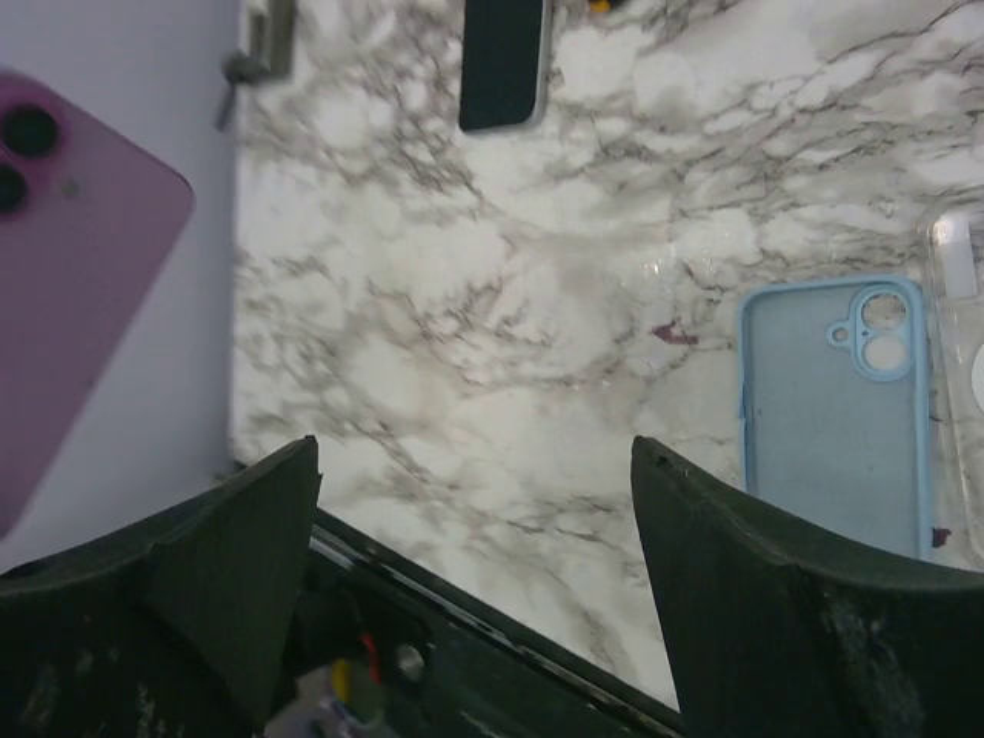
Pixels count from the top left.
| range to the phone at column 508, row 31 (mm) | 376 |
| TCP to the blue case at column 835, row 415 along tool axis (mm) | 79 |
| lateral correction for the blue case at column 835, row 415 (mm; count left as positive) | -161 |
| lateral move to align with the phone at column 508, row 31 (mm; use signs: + is left) | -15 |
